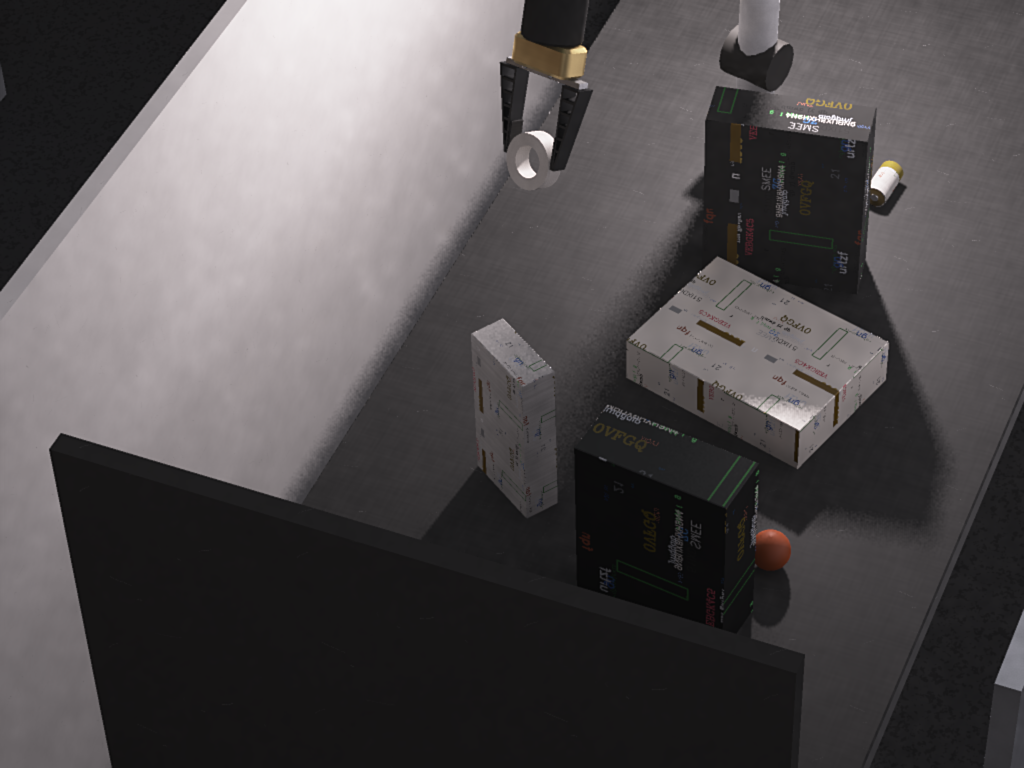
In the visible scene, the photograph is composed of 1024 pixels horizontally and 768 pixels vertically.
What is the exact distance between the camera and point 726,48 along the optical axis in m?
3.262

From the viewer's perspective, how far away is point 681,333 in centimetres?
308.6

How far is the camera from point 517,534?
2.972 meters

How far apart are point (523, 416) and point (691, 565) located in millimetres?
226

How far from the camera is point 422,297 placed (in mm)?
3921

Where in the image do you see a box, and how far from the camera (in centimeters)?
[665,520], 276.8 centimeters

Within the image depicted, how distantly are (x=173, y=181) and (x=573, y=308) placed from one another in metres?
0.441

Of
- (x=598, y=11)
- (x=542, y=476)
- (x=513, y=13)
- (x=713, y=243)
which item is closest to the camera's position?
(x=542, y=476)

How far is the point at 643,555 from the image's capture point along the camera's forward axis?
2.819 meters

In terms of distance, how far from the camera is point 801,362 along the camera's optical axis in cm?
305.1

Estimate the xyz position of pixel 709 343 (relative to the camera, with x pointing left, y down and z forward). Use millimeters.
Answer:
(-201, -41, 3074)

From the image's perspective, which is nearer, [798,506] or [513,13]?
[798,506]

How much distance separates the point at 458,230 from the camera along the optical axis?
13.075ft

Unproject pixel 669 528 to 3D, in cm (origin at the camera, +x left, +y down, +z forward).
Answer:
(-14.4, 13.2, 277.2)

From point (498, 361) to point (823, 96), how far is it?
0.729 m

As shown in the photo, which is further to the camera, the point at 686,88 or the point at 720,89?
the point at 686,88

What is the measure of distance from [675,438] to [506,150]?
374 millimetres

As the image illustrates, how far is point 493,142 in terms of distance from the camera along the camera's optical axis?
402.5 centimetres
